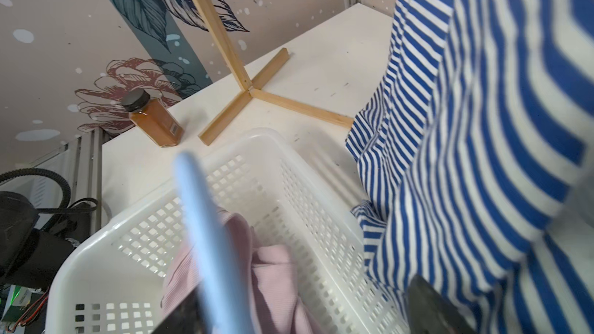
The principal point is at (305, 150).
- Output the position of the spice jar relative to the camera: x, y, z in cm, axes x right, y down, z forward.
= (-27.8, -5.1, 42.5)
